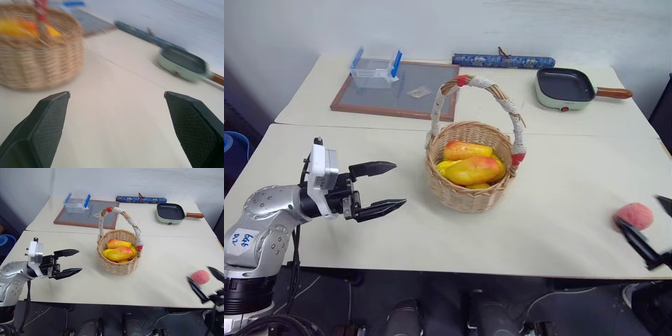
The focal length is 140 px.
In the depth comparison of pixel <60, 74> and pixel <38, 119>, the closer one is pixel <38, 119>.
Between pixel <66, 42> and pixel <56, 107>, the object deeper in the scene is pixel <66, 42>.
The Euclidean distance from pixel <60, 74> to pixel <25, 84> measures 61mm.
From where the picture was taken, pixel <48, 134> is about 67mm away.
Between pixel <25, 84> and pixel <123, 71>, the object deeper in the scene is pixel <123, 71>.
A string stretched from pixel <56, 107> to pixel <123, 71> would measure 333mm.
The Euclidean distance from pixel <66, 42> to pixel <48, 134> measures 200mm.
